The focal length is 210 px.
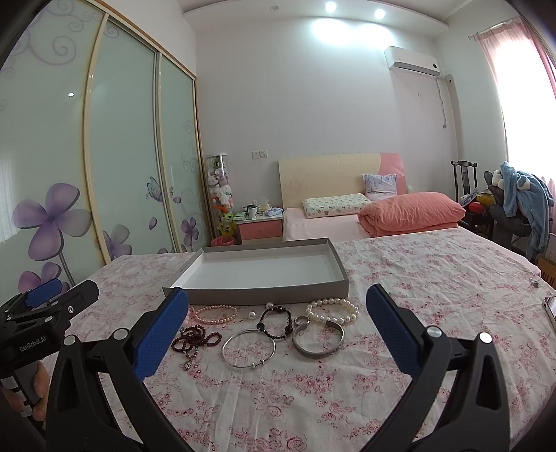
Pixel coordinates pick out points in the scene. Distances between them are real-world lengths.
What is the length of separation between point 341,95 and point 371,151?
75.5 centimetres

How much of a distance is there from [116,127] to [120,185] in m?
0.388

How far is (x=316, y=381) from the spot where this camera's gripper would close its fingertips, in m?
0.145

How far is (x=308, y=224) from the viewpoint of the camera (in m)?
1.792

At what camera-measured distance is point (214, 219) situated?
253.7cm

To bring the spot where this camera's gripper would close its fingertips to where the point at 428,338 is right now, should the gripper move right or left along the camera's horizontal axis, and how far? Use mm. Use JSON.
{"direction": "right", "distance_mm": 53}

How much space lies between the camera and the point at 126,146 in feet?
3.593

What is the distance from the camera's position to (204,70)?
6.745ft

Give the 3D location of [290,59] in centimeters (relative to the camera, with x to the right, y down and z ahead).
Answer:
(15.5, -198.7, 200.8)

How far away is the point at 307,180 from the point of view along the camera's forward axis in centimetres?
229.9

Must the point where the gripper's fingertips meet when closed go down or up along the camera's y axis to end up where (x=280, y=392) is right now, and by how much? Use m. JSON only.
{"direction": "down", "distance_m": 0.136}

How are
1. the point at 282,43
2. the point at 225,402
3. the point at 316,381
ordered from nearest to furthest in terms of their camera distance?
the point at 225,402, the point at 316,381, the point at 282,43

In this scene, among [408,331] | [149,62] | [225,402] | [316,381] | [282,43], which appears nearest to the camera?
[408,331]

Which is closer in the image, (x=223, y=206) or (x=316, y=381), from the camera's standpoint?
(x=316, y=381)

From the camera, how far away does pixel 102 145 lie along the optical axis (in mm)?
865

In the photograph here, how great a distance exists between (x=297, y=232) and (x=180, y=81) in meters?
1.991

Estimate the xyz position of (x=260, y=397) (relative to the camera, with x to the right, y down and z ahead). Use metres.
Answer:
(-0.018, 0.176, 0.167)

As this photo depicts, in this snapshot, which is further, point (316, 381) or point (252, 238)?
point (252, 238)

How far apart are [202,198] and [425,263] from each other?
7.619 feet

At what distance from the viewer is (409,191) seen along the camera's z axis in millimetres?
2236

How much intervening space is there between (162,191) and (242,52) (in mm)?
1983

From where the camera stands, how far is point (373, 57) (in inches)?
75.39

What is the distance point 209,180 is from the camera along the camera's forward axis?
220.3 centimetres

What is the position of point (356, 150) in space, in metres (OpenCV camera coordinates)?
(0.905, -0.875, 2.261)

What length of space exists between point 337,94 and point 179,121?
5.813 feet

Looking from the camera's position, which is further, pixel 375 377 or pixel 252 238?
pixel 252 238

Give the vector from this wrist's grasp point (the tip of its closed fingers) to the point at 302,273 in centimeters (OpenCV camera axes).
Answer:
(4.8, 5.9, 29.3)
